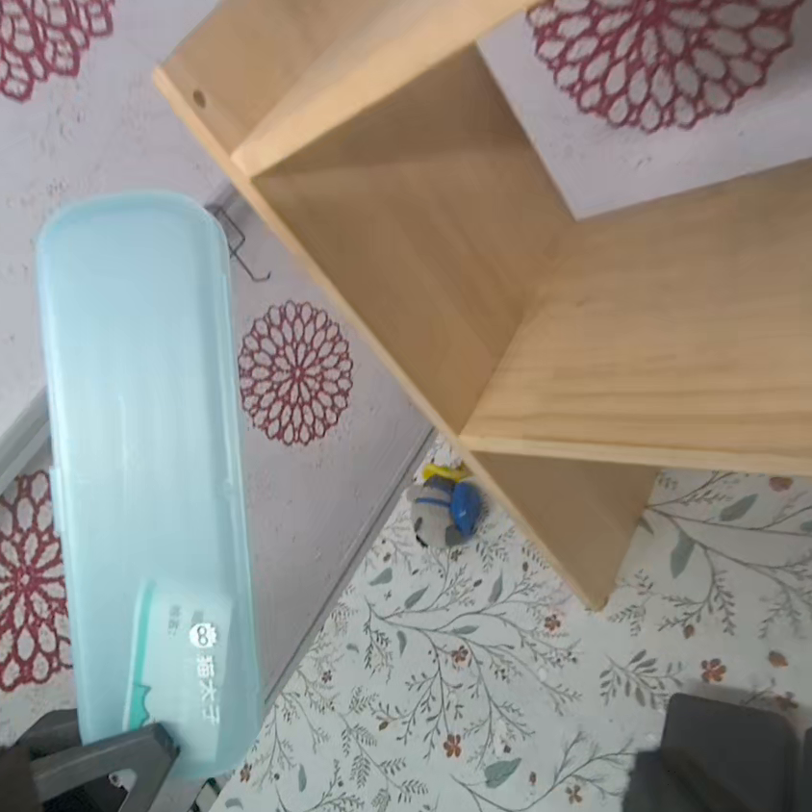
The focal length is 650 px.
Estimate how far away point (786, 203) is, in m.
0.361
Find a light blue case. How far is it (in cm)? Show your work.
Pixel: (129, 252)
Endpoints: (54, 493), (241, 478)
Span in the image = √((241 − 54)² + (493 − 478)²) = 188 px
Physical span ≈ 7.7 cm
Distance from the camera = focal length × physical span ÷ span in the image = 650 × 7.7 ÷ 188 = 26.6 cm
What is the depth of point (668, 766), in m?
0.091
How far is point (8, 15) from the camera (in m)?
0.623
